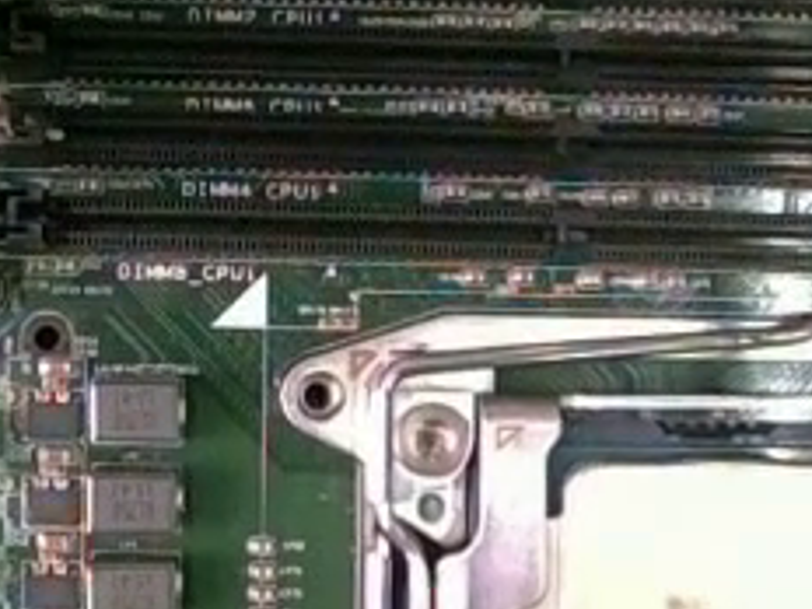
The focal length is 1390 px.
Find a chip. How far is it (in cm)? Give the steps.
Position in the image: (134, 407)
Endpoints: (89, 411), (183, 411)
Apparent span = 183 − 89 = 94 px
True span ≈ 1.1 cm
Depth = focal length × true span / apparent span = 1390 × 1.1 / 94 = 16.3 cm
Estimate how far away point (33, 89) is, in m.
0.159
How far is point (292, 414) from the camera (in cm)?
16.3
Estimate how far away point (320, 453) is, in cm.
16.4
